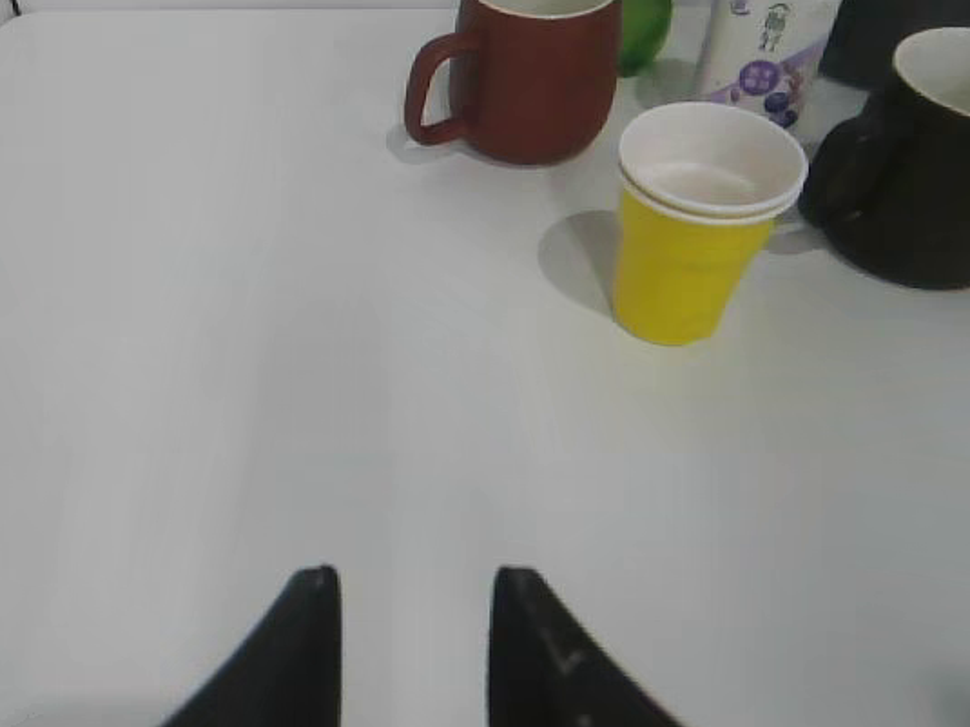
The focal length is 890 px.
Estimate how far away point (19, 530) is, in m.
0.33
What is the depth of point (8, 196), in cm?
46.9
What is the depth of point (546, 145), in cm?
47.2
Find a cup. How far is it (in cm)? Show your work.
Location: (530, 51)
Edges: (410, 77), (615, 77)
Span in pixels = 615 - 410 = 205 px
Real span ≈ 10.8 cm
Distance from the camera = focal length · real span / span in pixels = 890 · 10.8 / 205 = 46.9 cm
